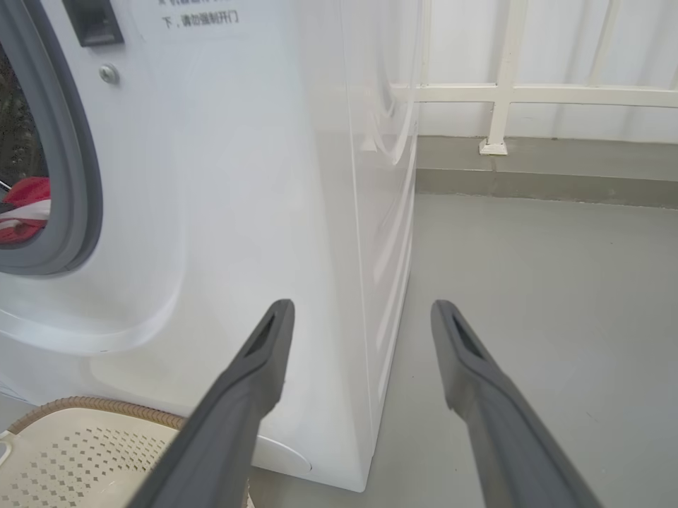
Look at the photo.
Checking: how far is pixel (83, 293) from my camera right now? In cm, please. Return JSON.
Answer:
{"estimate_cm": 29.9}
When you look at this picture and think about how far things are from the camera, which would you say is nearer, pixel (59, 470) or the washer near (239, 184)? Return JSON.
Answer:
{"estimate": "washer near (239, 184)"}
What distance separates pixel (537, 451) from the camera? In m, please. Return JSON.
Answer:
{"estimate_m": 0.056}
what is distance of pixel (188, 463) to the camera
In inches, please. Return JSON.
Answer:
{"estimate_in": 2.2}
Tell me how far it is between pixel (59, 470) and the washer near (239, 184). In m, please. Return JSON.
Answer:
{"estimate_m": 0.488}
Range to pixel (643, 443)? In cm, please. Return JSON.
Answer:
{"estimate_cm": 41.8}
